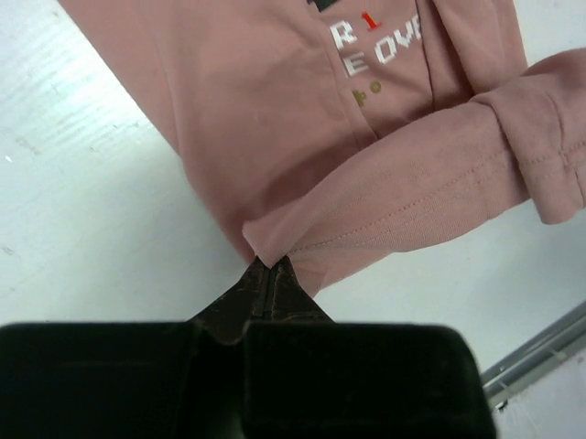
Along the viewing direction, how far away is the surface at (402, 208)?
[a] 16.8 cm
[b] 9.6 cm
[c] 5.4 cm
[a]
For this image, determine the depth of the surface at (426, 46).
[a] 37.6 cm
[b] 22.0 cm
[b]
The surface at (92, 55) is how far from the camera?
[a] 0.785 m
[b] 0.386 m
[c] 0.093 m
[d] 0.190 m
[d]
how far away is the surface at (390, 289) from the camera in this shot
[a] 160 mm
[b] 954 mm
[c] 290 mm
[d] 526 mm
[c]
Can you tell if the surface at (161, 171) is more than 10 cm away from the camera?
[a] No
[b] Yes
[b]
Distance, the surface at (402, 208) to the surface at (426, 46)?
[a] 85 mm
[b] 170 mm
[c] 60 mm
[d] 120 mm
[d]
